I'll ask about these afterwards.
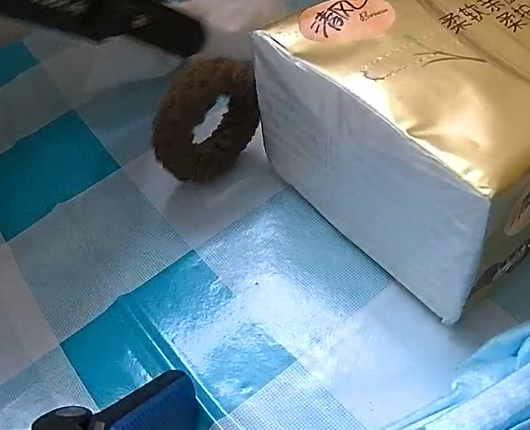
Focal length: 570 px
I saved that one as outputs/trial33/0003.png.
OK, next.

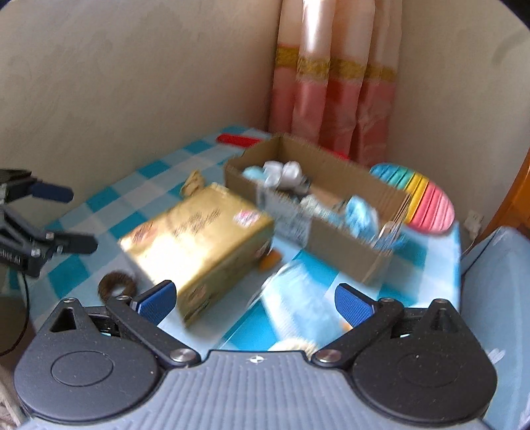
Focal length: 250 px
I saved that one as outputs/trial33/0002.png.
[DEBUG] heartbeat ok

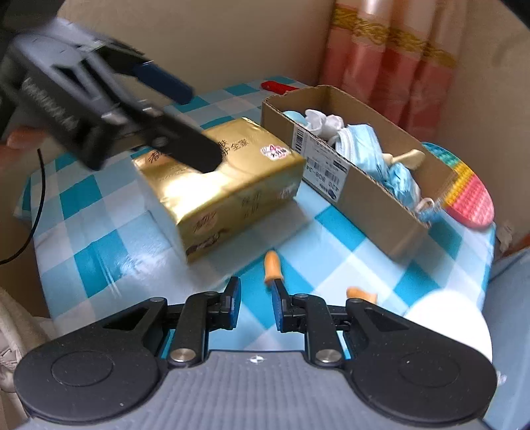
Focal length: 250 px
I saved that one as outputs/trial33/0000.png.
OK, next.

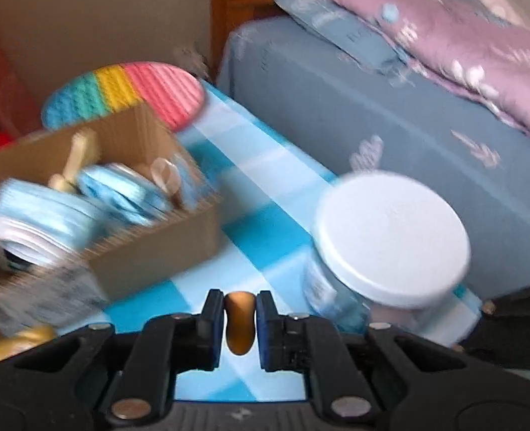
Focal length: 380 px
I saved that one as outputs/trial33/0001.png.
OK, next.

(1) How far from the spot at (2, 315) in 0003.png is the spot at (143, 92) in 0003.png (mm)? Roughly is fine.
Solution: Approx. 122 mm
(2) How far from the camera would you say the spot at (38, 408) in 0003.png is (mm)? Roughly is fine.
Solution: Approx. 162 mm
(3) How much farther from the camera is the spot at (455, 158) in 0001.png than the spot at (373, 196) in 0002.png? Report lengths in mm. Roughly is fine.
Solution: 264 mm
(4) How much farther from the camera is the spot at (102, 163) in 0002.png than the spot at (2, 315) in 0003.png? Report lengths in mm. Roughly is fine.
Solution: 166 mm
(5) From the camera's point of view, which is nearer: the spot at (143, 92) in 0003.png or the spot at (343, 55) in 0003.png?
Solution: The spot at (343, 55) in 0003.png
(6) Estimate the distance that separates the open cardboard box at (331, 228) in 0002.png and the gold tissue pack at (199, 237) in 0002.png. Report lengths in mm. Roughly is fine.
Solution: Approx. 134 mm
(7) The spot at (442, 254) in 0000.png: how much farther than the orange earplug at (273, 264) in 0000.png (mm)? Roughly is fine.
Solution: Approx. 41 mm
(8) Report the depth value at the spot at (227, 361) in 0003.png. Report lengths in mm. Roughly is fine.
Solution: Approx. 166 mm
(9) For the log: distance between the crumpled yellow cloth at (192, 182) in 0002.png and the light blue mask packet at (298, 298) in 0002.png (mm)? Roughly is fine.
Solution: Approx. 232 mm
